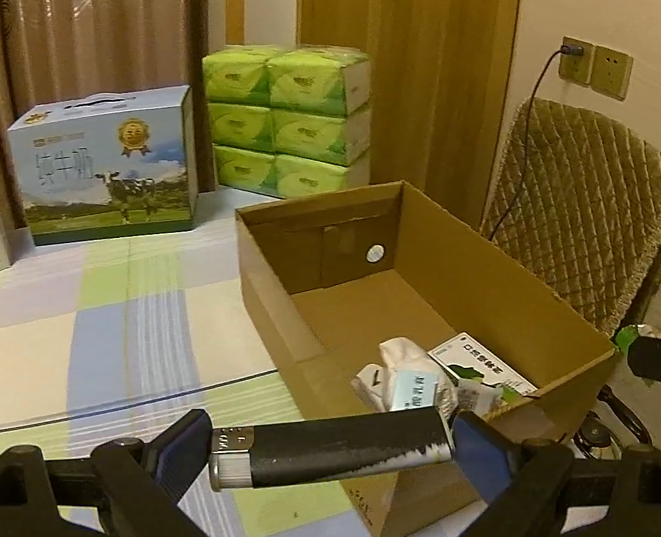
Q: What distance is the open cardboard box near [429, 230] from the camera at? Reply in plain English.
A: The z-distance from the camera to the open cardboard box near [429, 230] is 21.8 in.
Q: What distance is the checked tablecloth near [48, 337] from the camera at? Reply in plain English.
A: The z-distance from the camera to the checked tablecloth near [48, 337] is 19.9 in.
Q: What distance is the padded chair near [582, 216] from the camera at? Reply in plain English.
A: The z-distance from the camera to the padded chair near [582, 216] is 31.9 in.
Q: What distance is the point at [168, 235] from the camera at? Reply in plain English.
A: The z-distance from the camera to the point at [168, 235] is 28.1 in.
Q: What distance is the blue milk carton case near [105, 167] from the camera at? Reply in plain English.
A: The z-distance from the camera to the blue milk carton case near [105, 167] is 25.0 in.
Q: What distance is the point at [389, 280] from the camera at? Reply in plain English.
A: The z-distance from the camera to the point at [389, 280] is 24.8 in.
